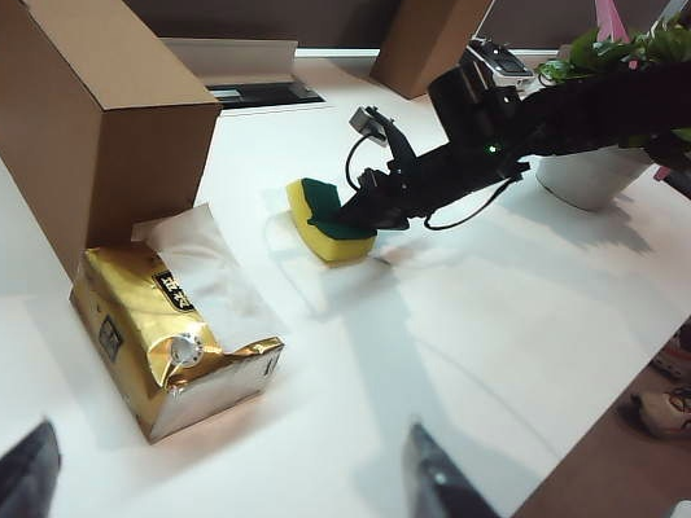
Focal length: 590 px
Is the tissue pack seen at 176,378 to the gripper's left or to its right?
From what I can see, left.
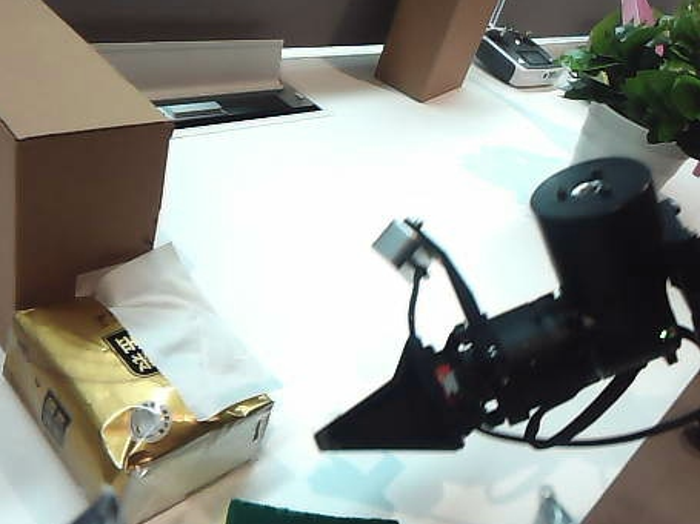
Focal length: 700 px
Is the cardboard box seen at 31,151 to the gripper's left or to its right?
From what I can see, left.
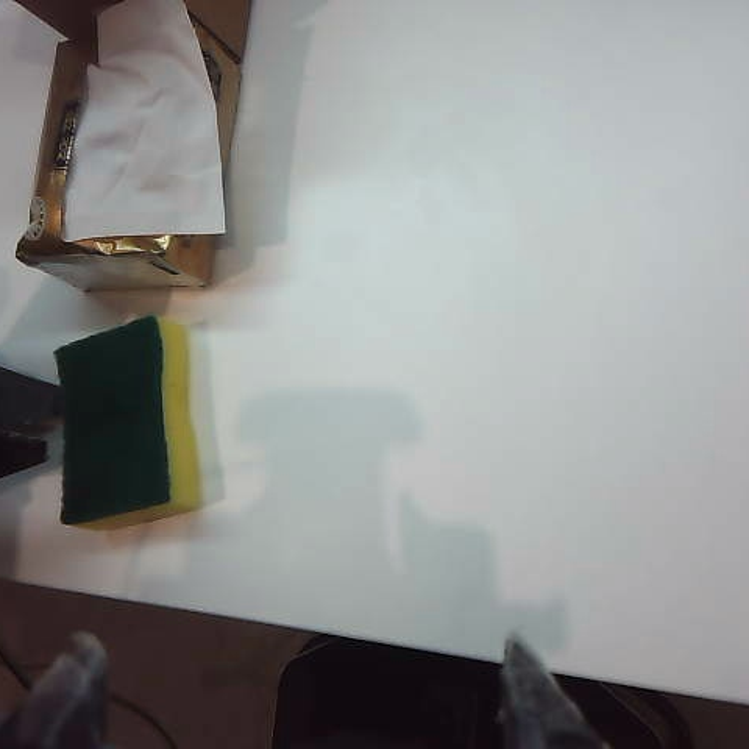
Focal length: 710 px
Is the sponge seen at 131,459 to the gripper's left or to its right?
From what I can see, left.
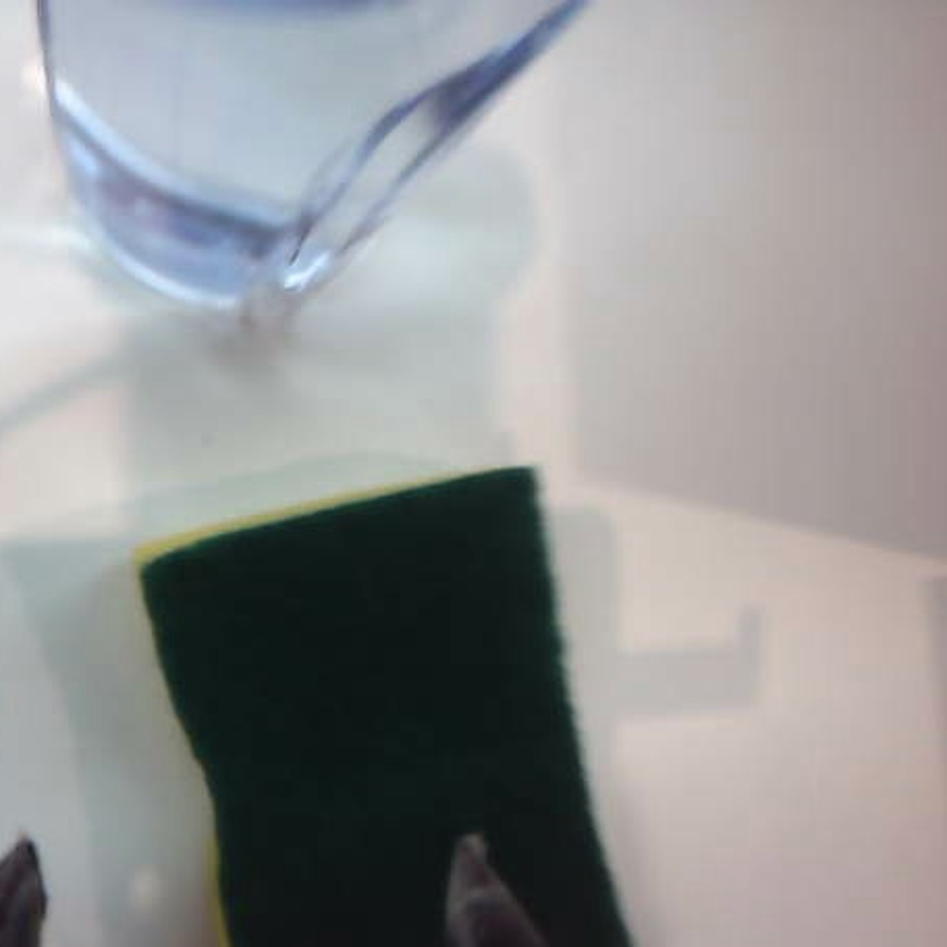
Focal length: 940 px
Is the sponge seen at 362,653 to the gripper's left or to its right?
From what I can see, right.
